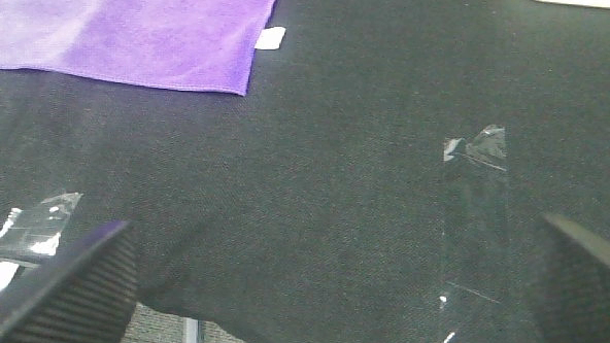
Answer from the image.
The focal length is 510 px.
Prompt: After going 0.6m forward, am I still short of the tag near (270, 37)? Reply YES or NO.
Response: NO.

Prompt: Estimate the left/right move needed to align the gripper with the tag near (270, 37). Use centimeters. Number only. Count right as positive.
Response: -4.4

